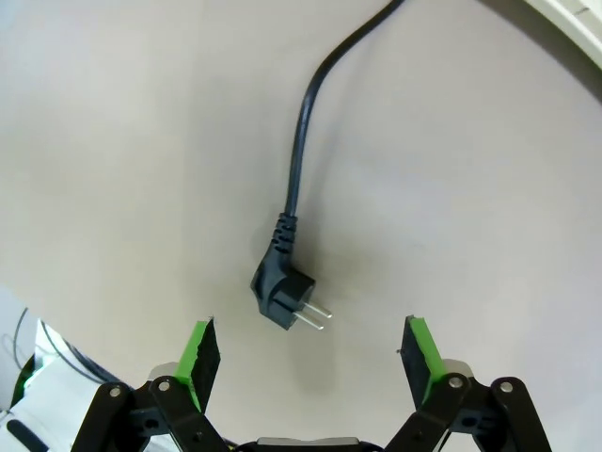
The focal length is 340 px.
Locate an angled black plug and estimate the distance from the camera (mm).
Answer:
(280, 294), 198 mm

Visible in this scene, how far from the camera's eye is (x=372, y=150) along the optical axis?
0.206 meters

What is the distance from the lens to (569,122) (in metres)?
0.189

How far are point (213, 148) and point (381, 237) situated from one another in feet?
0.407

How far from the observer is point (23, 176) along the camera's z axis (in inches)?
9.00

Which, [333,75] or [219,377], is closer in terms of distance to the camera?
[333,75]

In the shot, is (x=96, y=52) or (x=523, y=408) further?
(x=96, y=52)

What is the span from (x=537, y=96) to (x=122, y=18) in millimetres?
314

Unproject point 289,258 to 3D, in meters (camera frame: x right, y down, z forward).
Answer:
(-0.007, 0.015, 0.206)

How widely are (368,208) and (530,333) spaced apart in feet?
0.558

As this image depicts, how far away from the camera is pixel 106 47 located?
20.5cm

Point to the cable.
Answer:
(299, 141)

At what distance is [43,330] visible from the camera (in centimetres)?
39.4

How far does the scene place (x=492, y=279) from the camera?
21.5 cm

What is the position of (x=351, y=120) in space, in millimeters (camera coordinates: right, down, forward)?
(31, -71, 204)

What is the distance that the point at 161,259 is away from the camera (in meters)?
0.230

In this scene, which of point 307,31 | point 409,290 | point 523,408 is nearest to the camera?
point 523,408

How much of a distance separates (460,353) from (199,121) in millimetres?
249

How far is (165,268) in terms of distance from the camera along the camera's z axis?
9.10 inches
